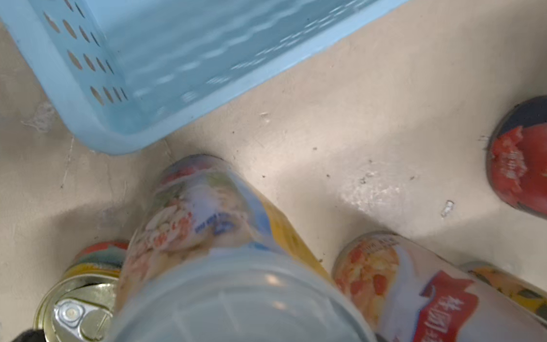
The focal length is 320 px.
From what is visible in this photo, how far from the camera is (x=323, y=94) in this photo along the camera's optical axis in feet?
0.68

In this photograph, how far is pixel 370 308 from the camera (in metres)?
0.19

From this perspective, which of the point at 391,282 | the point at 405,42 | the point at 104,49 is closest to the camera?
the point at 104,49

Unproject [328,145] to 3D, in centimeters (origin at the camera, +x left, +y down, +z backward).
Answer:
(-3.2, -1.5, -21.5)

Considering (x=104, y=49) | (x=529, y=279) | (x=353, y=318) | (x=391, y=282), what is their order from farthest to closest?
(x=529, y=279), (x=391, y=282), (x=104, y=49), (x=353, y=318)

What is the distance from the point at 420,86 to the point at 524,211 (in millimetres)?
103

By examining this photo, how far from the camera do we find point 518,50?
239 mm

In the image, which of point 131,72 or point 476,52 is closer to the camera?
point 131,72

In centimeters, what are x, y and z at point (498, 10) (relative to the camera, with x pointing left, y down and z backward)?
(-13.2, -9.1, -22.9)

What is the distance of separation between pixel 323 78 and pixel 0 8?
165mm

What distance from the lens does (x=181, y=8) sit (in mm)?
172

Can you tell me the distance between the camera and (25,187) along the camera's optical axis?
16.7 cm

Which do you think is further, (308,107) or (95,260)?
(308,107)

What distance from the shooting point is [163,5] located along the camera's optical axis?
0.17m

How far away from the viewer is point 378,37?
0.691 feet

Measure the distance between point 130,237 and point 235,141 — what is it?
0.284 feet

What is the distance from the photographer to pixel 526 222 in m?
0.27

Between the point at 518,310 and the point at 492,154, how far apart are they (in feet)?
0.37

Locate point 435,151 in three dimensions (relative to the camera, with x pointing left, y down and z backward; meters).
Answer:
(-0.100, -0.012, -0.237)

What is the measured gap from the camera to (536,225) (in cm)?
27.0

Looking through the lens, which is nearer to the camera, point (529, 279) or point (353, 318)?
point (353, 318)

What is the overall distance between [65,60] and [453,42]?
221 millimetres

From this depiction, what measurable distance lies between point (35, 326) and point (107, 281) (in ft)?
0.15
